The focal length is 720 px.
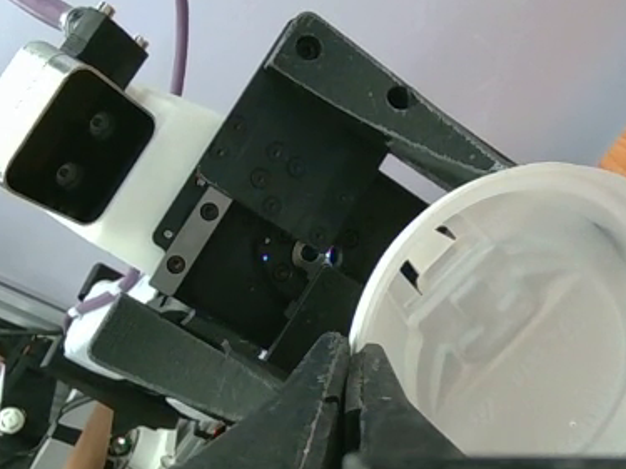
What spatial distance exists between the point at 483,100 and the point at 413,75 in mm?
78

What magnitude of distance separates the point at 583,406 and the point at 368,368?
0.079 m

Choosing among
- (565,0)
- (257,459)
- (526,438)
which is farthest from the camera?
(565,0)

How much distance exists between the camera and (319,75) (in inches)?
8.62

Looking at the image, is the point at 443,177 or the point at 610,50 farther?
the point at 610,50

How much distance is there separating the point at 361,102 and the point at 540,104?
56.6 cm

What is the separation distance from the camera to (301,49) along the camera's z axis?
22.5 cm

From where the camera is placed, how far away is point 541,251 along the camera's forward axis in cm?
16.4

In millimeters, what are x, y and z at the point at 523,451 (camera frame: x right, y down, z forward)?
(51, 52, 166)

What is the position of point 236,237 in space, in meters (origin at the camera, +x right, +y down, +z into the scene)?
(-0.024, 0.001, 0.240)

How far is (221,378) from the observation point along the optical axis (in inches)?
8.30

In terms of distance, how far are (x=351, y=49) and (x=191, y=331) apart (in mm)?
98

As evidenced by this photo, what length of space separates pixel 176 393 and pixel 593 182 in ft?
0.424

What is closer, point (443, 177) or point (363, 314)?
point (363, 314)

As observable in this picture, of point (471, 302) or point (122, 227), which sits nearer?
point (471, 302)

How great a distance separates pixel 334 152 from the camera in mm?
234

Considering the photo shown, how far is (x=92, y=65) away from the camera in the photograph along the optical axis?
216mm

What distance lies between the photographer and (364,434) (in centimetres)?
9.1

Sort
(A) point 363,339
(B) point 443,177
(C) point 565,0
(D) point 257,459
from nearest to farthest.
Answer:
(D) point 257,459 < (A) point 363,339 < (B) point 443,177 < (C) point 565,0

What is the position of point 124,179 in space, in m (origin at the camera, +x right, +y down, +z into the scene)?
(-0.060, -0.017, 0.237)

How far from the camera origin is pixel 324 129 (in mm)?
233

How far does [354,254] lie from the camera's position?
9.68 inches

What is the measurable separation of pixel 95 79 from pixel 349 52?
75 mm
